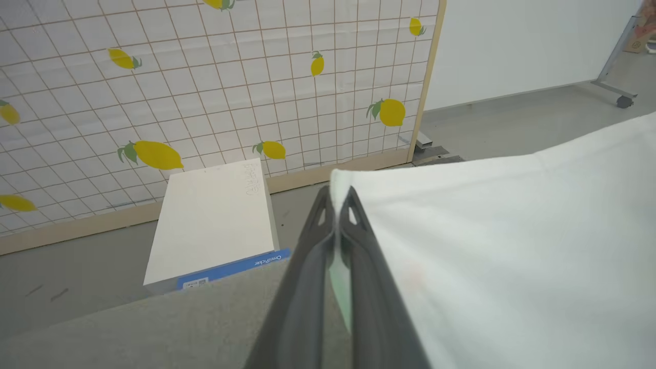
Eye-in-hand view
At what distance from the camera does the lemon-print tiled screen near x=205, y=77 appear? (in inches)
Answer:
19.5 in
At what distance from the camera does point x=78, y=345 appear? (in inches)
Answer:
6.3 in
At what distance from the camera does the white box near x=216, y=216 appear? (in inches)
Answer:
20.4 in
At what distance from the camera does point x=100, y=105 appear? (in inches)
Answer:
18.4 in
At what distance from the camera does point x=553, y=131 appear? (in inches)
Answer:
38.1 in
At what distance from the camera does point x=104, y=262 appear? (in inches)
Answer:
23.5 in
